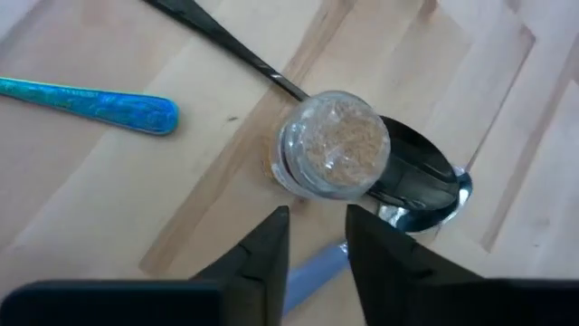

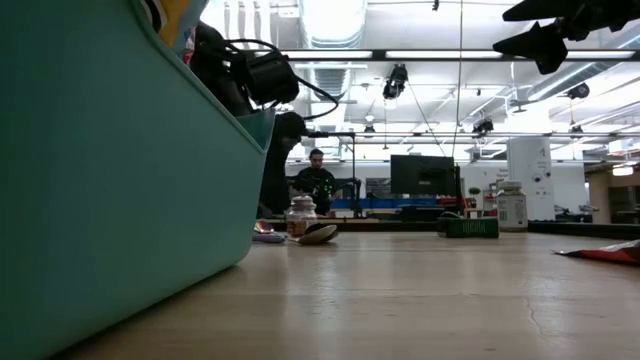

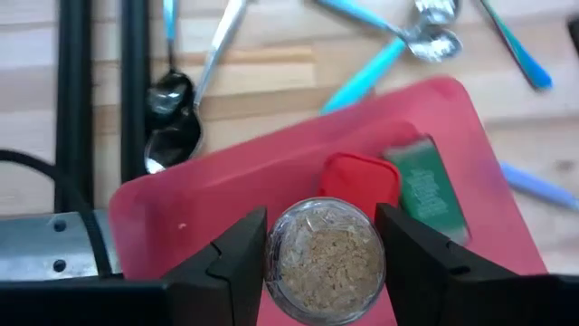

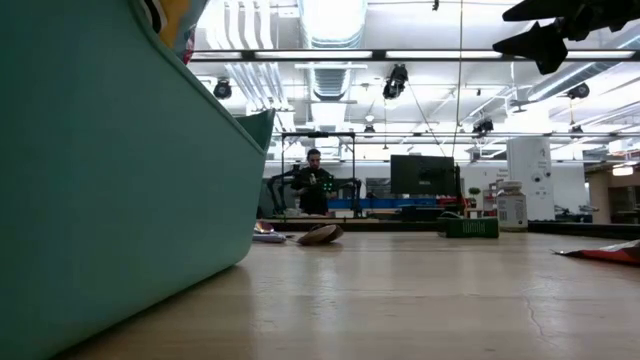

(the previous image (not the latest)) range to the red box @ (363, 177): 17.4 cm
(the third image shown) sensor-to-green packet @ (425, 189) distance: 21.1 cm
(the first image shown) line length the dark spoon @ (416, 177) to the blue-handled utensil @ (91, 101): 15.4 cm
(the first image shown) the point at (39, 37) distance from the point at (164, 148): 6.6 cm
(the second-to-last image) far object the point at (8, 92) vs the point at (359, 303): the point at (8, 92)
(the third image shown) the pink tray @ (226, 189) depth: 25.6 cm
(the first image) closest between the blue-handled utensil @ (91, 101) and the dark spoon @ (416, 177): the blue-handled utensil
